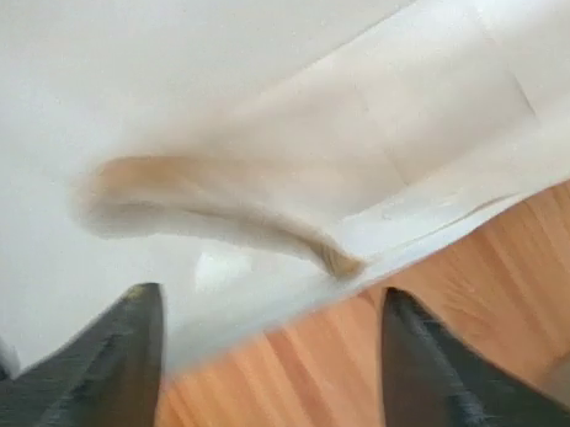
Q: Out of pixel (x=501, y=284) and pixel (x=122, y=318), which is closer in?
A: pixel (x=122, y=318)
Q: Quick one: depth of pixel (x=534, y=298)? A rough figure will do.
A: approximately 41 centimetres
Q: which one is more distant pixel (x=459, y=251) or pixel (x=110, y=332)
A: pixel (x=459, y=251)
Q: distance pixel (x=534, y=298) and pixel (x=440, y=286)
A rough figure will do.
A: approximately 5 centimetres
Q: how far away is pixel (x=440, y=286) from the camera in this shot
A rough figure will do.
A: approximately 43 centimetres
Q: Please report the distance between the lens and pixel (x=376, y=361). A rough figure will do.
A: approximately 45 centimetres
